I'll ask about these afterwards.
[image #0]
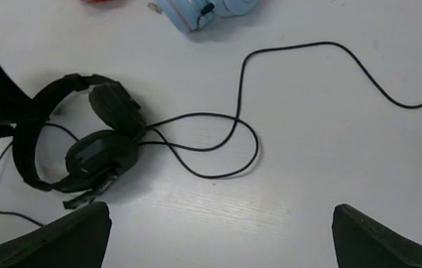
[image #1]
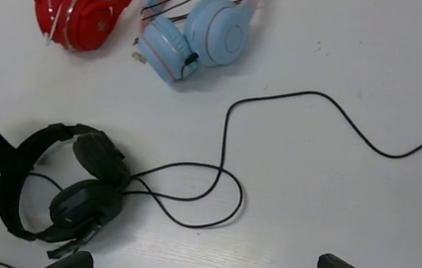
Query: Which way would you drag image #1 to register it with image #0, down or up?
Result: Up
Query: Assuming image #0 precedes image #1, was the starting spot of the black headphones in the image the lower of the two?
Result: No
